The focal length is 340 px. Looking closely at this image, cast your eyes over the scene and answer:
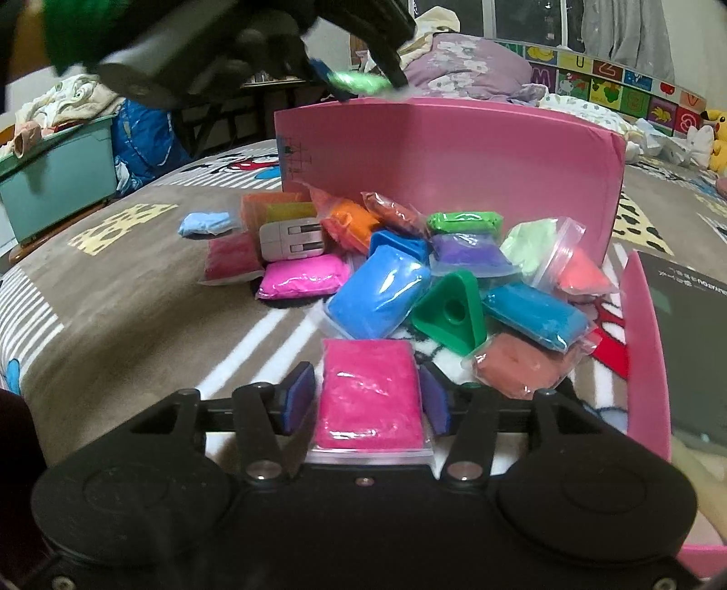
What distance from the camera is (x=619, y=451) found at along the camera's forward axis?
1.99 inches

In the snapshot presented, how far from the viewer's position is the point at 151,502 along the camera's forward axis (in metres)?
0.040

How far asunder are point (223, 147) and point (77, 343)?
200.9 centimetres

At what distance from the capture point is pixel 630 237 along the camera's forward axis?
265mm

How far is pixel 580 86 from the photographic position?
114.3 cm

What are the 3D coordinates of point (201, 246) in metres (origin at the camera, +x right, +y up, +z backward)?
(-0.140, 0.041, -0.265)

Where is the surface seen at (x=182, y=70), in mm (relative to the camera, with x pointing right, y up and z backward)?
(-77, 94, -103)

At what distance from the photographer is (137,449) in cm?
5.2

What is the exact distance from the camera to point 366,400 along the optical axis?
11.6 cm

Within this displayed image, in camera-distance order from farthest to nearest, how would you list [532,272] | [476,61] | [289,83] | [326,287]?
[289,83] > [476,61] > [326,287] > [532,272]

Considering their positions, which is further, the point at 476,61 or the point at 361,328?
the point at 476,61

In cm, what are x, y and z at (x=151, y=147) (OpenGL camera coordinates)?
(-76.9, 52.7, -95.8)

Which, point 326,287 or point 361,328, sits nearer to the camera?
point 361,328

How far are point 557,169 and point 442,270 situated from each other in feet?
0.387

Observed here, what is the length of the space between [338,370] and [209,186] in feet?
1.414

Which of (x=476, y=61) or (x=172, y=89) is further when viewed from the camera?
(x=476, y=61)

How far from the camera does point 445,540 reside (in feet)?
0.131

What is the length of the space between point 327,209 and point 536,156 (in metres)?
0.148

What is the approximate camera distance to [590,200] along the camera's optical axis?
0.190m

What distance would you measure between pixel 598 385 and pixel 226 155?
801mm

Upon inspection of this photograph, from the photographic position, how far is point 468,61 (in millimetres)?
1005

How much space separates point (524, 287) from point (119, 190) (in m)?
1.228

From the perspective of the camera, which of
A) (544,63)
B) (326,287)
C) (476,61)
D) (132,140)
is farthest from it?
(544,63)
